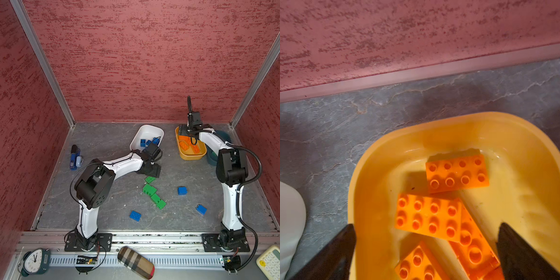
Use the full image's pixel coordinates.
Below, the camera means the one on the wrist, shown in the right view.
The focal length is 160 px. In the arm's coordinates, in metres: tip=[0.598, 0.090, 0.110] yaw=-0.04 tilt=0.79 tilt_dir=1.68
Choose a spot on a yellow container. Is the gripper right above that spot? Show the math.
Yellow container: at (357, 201)
Spot straight below the gripper: (432, 220)
Error right in the picture ≈ -0.056 m
Error up in the picture ≈ 0.017 m
Picture right, in the arm's axes = (cos(yaw), sin(yaw)) = (cos(-0.04), sin(-0.04)) = (0.999, -0.040)
Picture up, in the arm's axes = (-sin(yaw), cos(yaw)) = (0.040, 0.999)
Move = error right × picture right + error up × picture up = -0.056 × (0.999, -0.040) + 0.017 × (0.040, 0.999) = (-0.055, 0.019) m
New position = tip + move = (0.598, 0.090) + (-0.055, 0.019) = (0.543, 0.109) m
Length of the move = √((-0.055)² + 0.019²) = 0.058 m
Lined up (within 0.02 m)? 0.058 ≥ 0.02, so no
